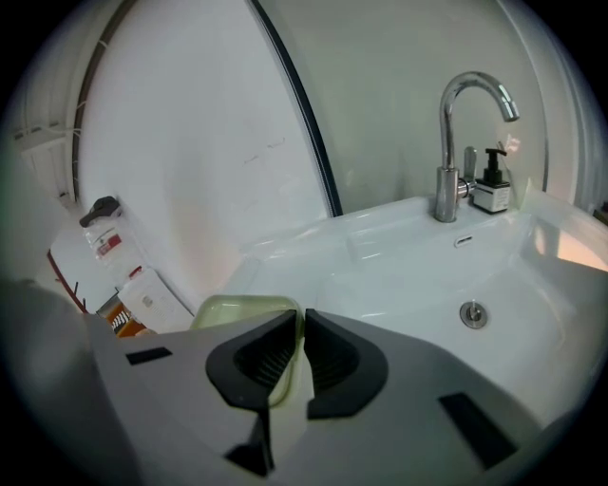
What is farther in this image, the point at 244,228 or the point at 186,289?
the point at 186,289

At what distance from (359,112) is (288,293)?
0.493m

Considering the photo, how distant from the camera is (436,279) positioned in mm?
182

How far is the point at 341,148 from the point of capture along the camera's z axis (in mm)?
362

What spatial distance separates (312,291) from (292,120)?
338mm

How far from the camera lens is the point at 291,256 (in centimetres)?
34.7

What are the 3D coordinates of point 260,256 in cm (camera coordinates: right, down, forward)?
(-11.8, 4.4, 37.4)

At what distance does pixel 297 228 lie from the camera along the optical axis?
14.13 inches

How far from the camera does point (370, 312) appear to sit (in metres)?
0.182

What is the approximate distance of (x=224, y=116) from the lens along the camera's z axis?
251 millimetres

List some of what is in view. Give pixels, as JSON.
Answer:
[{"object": "drain", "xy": [472, 314]}, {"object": "small dark pump bottle", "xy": [493, 185]}, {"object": "dish", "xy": [238, 308]}, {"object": "chrome tap", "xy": [469, 165]}]

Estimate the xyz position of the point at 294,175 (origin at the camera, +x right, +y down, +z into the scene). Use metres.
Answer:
(-0.024, -0.144, 0.300)

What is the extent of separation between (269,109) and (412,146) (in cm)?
40.5

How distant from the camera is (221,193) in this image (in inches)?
13.76

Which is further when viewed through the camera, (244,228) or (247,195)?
(244,228)

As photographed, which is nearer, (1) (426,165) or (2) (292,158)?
(2) (292,158)

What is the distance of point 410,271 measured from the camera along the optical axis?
0.210 meters

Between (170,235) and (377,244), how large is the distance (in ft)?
2.434
